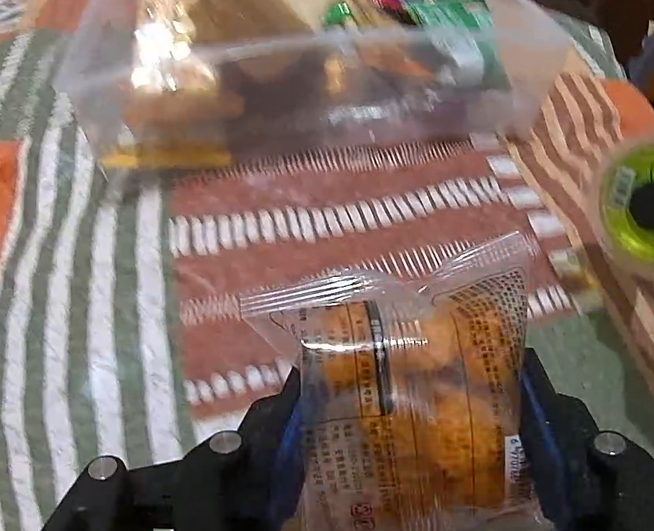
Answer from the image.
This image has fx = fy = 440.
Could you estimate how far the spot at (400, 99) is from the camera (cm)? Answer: 20.8
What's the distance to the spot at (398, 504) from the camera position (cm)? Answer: 8.7
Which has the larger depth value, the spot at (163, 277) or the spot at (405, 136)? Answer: spot at (405, 136)
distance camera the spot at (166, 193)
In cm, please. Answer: 20.6
